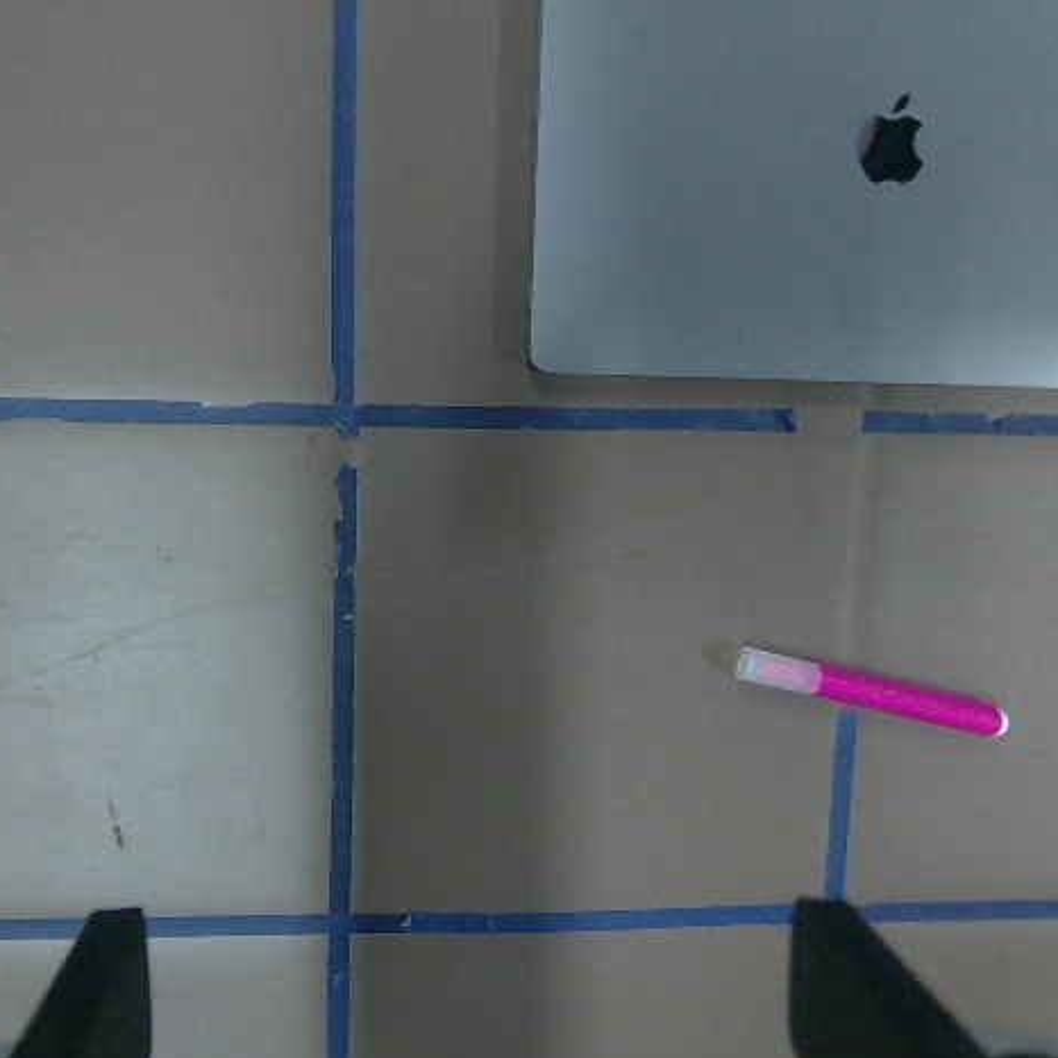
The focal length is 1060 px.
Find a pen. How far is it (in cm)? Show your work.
Position in the image: (868, 693)
Edges: (736, 662), (1006, 723)
Size in pixels = sqrt((1006 - 736)^2 + (723 - 662)^2) = 277 px
Physical size ≈ 13.7 cm
Depth = focal length * physical size / size in pixels = 1060 * 13.7 / 277 = 52.4 cm
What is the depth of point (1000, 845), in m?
0.529
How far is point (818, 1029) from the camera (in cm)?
12.8
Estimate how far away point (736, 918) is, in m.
0.527
